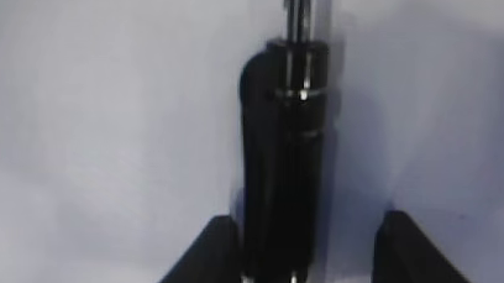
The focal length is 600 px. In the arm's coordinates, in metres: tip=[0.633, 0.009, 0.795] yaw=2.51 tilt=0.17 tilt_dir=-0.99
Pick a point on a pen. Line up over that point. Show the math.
Pen: pixel (284, 79)
Going straight down, the gripper lands at: (303, 232)
Offset right in the picture ≈ -0.003 m
Offset up in the picture ≈ 0.034 m
Picture right, in the arm's axes = (cos(yaw), sin(yaw)) = (cos(2.51), sin(2.51)) = (-0.807, 0.590)
Picture up, in the arm's axes = (-sin(yaw), cos(yaw)) = (-0.590, -0.807)
Move = offset right × picture right + offset up × picture up = -0.003 × (-0.807, 0.590) + 0.034 × (-0.590, -0.807) = (-0.018, -0.029) m
New position = tip + move = (0.633, 0.009) + (-0.018, -0.029) = (0.615, -0.020) m
Distance to move = √((-0.018)² + (-0.029)²) = 0.034 m
Lined up already (within 0.02 m)? 0.034 ≥ 0.02, so no
